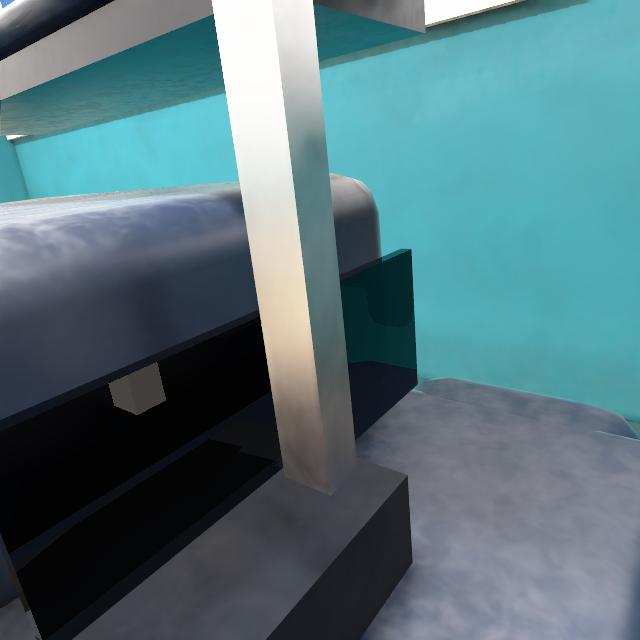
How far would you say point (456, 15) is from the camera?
1.927m

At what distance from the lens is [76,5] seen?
0.693 metres

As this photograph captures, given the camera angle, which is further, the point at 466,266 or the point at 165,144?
the point at 165,144

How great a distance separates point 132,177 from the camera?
3676 mm

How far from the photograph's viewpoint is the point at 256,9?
11.47 inches

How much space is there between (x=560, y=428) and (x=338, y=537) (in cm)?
54.0

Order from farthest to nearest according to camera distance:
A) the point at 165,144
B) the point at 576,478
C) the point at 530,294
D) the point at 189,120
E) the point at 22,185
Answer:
the point at 22,185
the point at 165,144
the point at 189,120
the point at 530,294
the point at 576,478

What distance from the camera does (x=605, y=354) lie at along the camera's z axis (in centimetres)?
203.5

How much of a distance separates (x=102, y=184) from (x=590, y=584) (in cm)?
423.4

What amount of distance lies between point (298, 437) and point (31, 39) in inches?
33.69

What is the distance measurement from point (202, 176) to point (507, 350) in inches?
86.04

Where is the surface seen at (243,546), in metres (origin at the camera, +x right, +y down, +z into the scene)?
(-0.077, 0.227, 0.487)

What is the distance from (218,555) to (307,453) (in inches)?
6.87

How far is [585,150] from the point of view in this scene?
6.066 feet

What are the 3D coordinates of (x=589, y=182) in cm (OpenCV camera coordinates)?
(104.2, -53.2, 187.4)

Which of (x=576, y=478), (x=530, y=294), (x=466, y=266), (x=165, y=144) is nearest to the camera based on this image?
(x=576, y=478)

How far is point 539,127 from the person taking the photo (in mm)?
1919

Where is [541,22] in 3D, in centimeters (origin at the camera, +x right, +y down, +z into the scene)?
(82.5, -110.9, 180.6)

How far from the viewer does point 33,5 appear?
727mm

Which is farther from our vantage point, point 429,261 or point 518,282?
point 429,261

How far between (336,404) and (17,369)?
288mm

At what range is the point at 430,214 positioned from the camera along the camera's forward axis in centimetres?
231.2

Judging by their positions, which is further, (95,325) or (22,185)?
(22,185)
